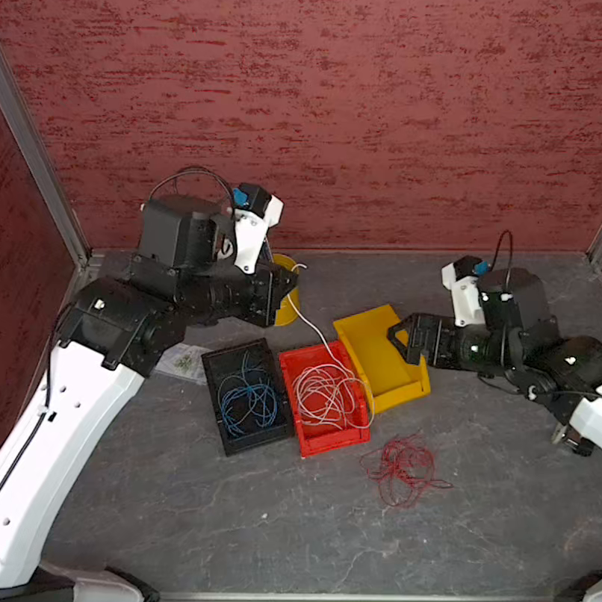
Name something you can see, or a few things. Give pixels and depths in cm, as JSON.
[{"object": "blue cable", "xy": [255, 405], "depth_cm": 95.0}, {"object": "black plastic bin", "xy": [249, 388], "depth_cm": 97.7}, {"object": "red cable tangle", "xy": [401, 469], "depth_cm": 91.5}]
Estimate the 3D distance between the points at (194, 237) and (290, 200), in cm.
68.7
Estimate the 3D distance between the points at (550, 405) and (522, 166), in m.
0.685
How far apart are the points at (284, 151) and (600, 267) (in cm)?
79.2
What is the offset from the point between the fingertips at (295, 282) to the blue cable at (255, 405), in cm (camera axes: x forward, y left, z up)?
27.5, 8.0, -20.5
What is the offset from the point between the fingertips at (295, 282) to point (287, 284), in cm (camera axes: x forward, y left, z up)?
-0.9, 1.0, -0.3
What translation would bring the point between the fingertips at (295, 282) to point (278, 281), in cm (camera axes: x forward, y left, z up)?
-10.1, 1.4, -0.3
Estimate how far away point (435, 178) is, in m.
1.120
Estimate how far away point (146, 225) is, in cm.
47.8
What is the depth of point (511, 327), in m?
0.587
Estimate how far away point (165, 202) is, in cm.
48.5
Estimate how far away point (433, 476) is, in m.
0.898
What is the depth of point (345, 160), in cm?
107.6
